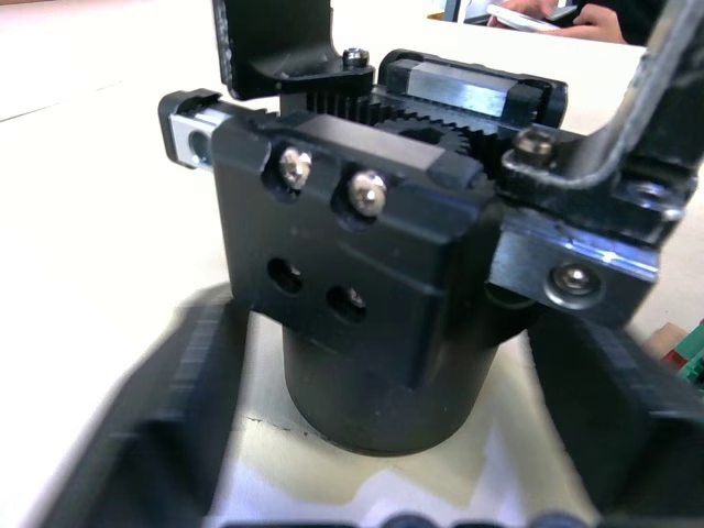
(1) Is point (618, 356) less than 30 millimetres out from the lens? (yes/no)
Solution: No
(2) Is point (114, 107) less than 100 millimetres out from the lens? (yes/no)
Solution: No
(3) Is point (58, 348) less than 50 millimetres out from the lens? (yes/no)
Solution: No
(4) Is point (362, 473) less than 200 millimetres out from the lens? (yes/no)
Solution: Yes
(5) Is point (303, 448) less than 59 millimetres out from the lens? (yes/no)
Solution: No
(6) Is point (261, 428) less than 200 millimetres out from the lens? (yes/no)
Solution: Yes
